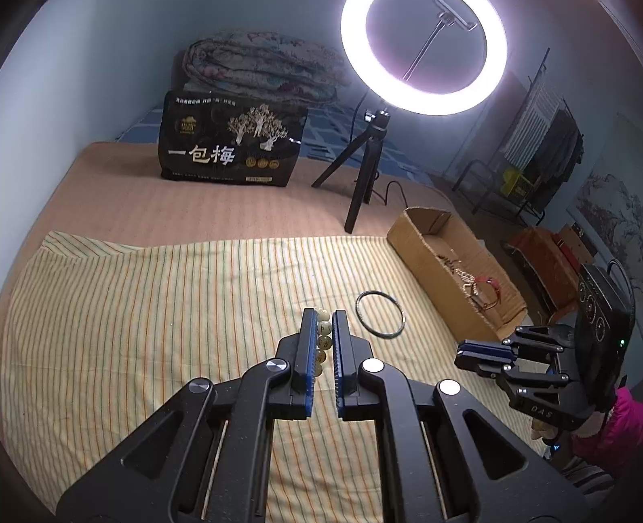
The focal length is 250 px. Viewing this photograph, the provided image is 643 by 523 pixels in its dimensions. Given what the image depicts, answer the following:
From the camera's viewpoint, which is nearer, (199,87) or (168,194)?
(168,194)

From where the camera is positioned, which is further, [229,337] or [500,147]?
[500,147]

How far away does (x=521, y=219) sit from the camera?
96.16 inches

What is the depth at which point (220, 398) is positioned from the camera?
0.066 m

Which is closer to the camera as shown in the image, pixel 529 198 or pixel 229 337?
pixel 229 337

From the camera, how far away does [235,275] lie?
27.4 cm

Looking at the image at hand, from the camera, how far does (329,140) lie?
74.6 cm

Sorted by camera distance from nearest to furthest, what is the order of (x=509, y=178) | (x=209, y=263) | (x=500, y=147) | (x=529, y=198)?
(x=209, y=263) → (x=500, y=147) → (x=509, y=178) → (x=529, y=198)

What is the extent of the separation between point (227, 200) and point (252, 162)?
0.075 metres

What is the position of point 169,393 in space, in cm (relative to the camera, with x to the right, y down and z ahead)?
(-13.3, 11.7, 16.5)

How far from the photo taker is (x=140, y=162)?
345 millimetres

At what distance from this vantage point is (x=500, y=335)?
307mm

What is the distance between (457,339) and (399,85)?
1.242 feet

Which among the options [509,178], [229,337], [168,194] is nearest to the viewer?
[229,337]

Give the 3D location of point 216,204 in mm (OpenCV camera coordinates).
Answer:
(-159, -85, 347)

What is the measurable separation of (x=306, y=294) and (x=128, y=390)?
0.223m

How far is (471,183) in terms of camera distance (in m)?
2.137

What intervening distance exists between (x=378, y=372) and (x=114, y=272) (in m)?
0.287

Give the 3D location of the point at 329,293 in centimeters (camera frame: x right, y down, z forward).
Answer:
(1.0, 3.9, 30.5)

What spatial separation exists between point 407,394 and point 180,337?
0.215 m

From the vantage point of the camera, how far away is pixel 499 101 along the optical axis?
4.827 ft

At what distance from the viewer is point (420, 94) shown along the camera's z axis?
0.286 m

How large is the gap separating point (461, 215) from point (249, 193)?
1660 mm
